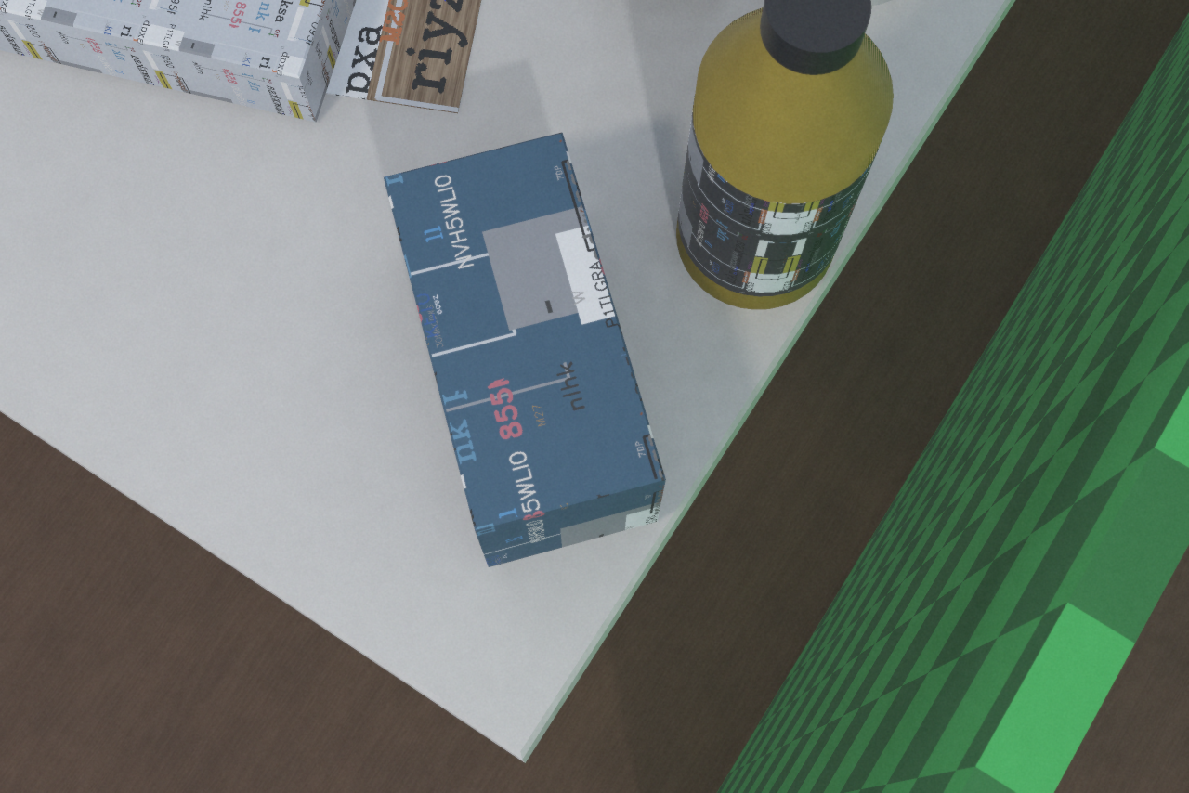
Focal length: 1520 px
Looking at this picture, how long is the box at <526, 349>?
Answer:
0.14 meters
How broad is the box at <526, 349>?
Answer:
0.06 meters
